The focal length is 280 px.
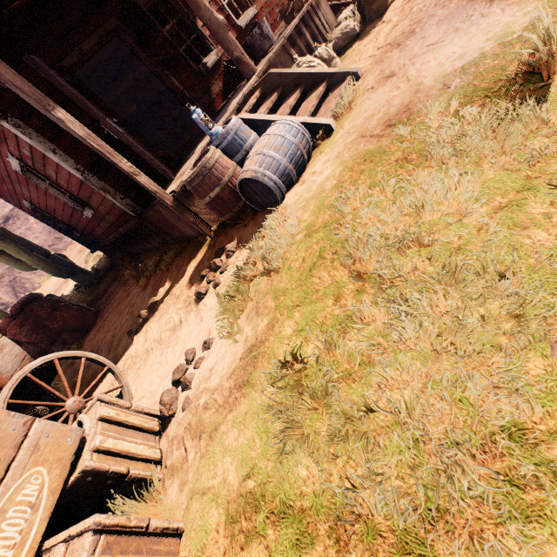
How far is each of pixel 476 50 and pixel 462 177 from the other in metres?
1.82

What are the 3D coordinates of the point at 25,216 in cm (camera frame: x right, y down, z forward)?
(-2421, -596, 2667)

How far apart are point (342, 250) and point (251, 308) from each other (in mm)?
928

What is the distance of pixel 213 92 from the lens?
6.61m

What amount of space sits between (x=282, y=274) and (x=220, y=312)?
706 mm

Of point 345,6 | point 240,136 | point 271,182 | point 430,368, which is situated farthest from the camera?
point 345,6

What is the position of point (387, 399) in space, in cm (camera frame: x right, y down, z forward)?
(52, 57, 132)

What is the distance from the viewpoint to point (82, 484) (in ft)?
5.70

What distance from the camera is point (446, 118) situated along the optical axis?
7.18 ft

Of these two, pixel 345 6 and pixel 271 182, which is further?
pixel 345 6

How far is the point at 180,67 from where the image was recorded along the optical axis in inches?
241

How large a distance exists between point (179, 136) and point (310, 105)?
1021 cm

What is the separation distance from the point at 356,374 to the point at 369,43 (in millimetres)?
5862

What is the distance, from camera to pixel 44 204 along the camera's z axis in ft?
26.7

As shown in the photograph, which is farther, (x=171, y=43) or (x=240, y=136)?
(x=171, y=43)

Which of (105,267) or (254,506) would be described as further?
(105,267)

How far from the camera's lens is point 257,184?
329cm

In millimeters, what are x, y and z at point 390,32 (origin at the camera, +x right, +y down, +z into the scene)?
(1790, -3935, 4457)

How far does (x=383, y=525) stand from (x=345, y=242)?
4.98 feet

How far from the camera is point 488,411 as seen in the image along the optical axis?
117cm

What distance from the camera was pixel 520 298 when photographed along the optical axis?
128cm

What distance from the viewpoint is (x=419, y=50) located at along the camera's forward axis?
10.8 ft

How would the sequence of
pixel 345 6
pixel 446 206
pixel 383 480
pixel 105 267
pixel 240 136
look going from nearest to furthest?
pixel 383 480
pixel 446 206
pixel 240 136
pixel 345 6
pixel 105 267
